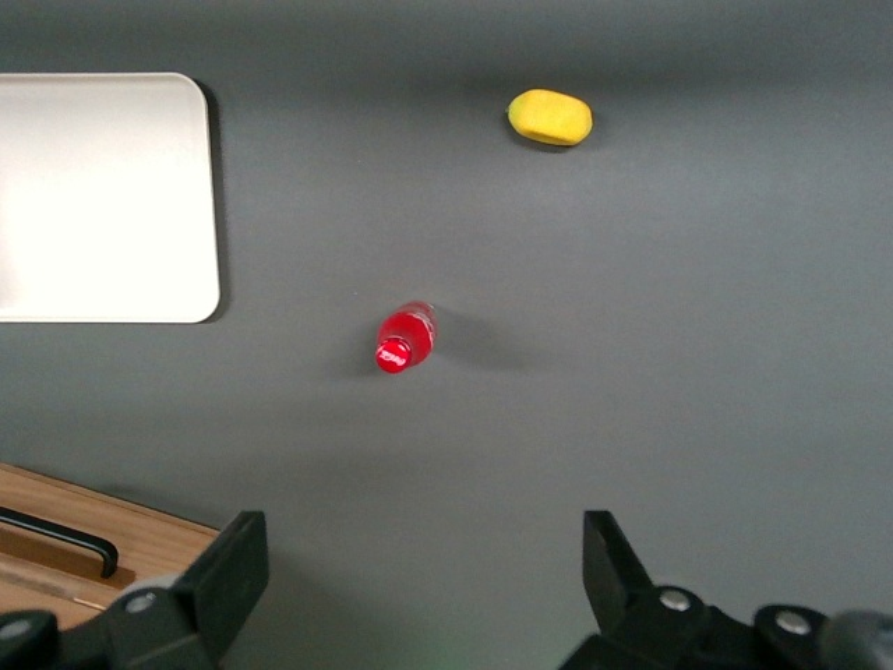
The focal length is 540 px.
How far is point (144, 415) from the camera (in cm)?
62.9
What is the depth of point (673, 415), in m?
0.62
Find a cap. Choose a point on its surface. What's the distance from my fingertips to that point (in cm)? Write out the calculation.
Where the fingertips would meet: at (419, 520), depth ≈ 15.5 cm
Cap: at (392, 355), depth ≈ 43.4 cm
Forward = object depth - fingertip depth = 43.4 - 15.5 = 27.9 cm
Right of the fingertips ≈ -3.9 cm
Down from the fingertips ≈ -3.8 cm
Distance = sqrt(forward^2 + right^2 + down^2) = sqrt(27.9^2 + (-3.9)^2 + (-3.8)^2) = 28.4 cm
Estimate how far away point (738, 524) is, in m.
0.65
